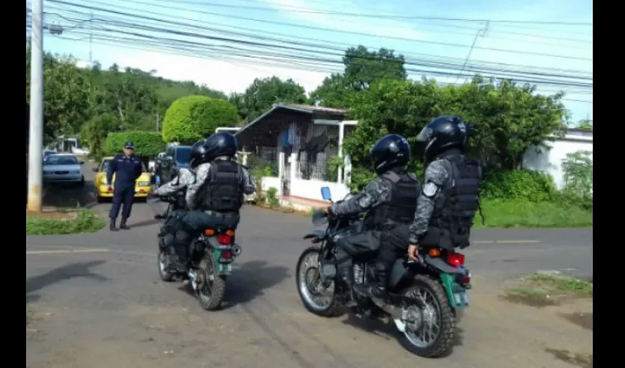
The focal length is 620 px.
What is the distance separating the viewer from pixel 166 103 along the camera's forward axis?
6949 centimetres

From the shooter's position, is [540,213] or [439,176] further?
[540,213]

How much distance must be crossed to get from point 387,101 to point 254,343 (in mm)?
13259

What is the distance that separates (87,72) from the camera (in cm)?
2548

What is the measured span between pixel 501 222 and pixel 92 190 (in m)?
16.3

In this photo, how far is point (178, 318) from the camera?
6.24 m

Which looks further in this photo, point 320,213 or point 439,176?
point 320,213

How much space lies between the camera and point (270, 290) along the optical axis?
7.72 m

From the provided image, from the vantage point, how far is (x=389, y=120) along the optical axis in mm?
17971

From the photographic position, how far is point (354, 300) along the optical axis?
5945mm

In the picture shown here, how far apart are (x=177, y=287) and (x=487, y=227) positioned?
11546 millimetres

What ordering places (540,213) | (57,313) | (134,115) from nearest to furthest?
1. (57,313)
2. (540,213)
3. (134,115)

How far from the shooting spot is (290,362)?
5.06m

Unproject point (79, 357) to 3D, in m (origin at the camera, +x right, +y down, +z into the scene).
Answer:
(-1.89, 1.41, 4.99)

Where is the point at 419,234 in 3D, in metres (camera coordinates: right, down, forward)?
(0.90, 0.43, 5.22)

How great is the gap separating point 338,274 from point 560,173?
19596 millimetres

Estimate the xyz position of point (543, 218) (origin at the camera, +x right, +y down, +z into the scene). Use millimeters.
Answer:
(7166, 1059, 19194)

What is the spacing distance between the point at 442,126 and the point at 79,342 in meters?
3.69

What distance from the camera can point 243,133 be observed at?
2661cm

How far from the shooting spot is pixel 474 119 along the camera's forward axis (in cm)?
1910

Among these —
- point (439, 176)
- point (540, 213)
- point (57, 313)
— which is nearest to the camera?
point (439, 176)

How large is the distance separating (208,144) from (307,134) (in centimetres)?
1581
